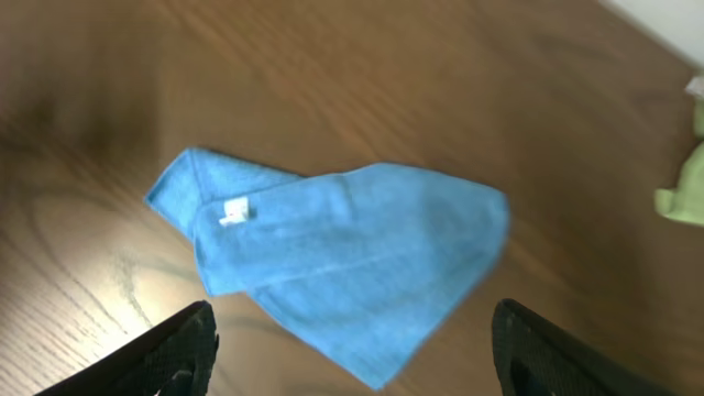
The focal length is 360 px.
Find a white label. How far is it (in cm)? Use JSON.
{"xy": [235, 205], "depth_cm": 34.5}
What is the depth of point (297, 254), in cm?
34.4
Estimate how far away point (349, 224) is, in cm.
35.2
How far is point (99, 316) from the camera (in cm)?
31.8
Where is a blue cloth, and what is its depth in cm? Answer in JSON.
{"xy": [363, 249], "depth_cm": 35.0}
